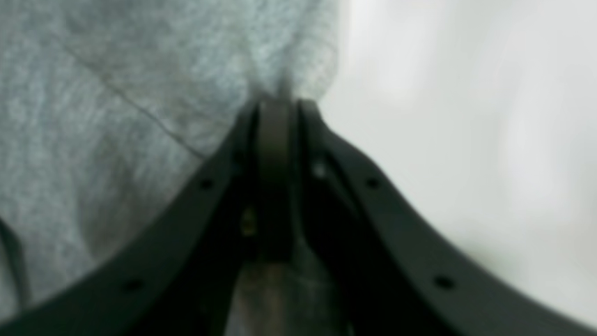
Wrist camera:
Prompt: Quick one: depth of the spot at <10, 31>? Report lengths in inches.
Response: approx. 4.8 inches

Prompt: What's the depth of the spot at <244, 53> in this frame? Report lengths in inches.
Response: approx. 4.6 inches

Prompt: Estimate how far from the lens the spot at <104, 106> is. Report lengths in inches.
Response: approx. 4.7 inches

Prompt: So how far away from us is the spot at <489, 113> in this picture? Report lengths in inches.
Response: approx. 4.8 inches

